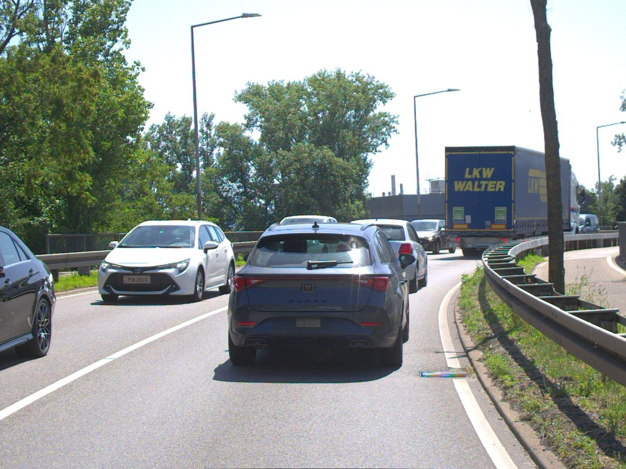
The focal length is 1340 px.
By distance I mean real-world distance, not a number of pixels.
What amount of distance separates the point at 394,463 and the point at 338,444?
0.68 meters

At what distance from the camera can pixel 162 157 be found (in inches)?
1846

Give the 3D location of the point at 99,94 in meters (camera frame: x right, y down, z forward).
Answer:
(-5.45, -3.56, 34.29)

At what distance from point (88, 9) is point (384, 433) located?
1317 inches

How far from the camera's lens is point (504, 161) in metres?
48.0

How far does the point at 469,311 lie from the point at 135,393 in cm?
906

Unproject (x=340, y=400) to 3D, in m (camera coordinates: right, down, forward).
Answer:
(0.23, 1.36, 11.04)

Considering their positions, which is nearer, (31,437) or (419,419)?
(31,437)

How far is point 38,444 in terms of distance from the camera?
29.5 feet

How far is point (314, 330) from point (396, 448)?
367cm

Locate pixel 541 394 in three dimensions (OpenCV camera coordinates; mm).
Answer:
(1761, 1225, 10325)

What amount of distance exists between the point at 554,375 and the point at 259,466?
380 centimetres

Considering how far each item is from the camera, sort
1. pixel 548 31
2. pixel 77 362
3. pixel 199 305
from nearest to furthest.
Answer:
pixel 77 362 → pixel 548 31 → pixel 199 305

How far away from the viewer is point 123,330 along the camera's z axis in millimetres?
17566

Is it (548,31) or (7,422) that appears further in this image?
(548,31)

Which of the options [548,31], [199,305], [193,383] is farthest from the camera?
[199,305]

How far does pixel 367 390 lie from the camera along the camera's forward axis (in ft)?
38.3

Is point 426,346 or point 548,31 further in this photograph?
point 548,31

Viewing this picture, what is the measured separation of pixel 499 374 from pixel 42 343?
5.20 m

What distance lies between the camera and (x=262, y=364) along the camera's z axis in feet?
43.6

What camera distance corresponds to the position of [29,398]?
11.2 meters

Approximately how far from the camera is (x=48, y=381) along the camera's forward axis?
40.4ft

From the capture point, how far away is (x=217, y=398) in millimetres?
11221
